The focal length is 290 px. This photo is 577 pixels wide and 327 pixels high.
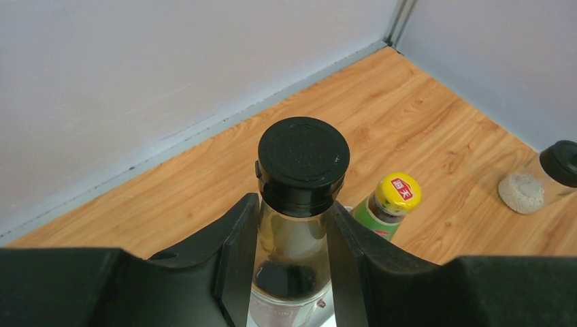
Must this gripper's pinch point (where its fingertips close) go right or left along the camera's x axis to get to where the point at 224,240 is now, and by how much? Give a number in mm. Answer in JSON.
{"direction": "left", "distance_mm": 20}

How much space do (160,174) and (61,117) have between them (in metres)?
0.138

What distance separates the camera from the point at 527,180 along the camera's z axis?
0.422 meters

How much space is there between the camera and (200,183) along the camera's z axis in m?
0.423

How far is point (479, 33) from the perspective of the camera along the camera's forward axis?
56.9cm

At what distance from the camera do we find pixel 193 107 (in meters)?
0.442

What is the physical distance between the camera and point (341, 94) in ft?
1.825

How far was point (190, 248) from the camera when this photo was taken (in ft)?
0.265

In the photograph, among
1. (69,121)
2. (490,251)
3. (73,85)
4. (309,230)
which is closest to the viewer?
(309,230)

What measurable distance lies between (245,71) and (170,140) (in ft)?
0.525

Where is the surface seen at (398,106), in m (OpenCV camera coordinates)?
(0.198, -0.113, 0.554)

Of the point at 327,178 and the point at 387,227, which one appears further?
the point at 387,227

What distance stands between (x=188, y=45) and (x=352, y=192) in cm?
30.1

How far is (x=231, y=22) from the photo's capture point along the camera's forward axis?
383mm

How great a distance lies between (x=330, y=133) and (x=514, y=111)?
2.173ft

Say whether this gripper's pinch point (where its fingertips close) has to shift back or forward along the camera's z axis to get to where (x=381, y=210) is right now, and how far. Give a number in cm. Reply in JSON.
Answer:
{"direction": "forward", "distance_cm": 8.6}

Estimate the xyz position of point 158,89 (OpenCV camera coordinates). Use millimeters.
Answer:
(-174, -100, 378)

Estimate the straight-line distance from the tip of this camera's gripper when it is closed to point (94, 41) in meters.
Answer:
0.282

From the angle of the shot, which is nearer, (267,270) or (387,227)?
(267,270)

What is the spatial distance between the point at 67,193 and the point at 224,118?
9.70 inches

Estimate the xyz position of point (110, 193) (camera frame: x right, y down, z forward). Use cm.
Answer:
(-25.1, 3.6, 39.8)

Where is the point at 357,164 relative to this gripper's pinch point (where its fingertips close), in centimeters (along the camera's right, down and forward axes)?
(10.3, -2.2, 32.3)

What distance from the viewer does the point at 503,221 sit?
17.39 inches

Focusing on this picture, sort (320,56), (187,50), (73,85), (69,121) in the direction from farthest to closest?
(320,56), (187,50), (69,121), (73,85)

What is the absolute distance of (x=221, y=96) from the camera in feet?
1.530

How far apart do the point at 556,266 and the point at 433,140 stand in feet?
1.752

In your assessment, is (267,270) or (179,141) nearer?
(267,270)
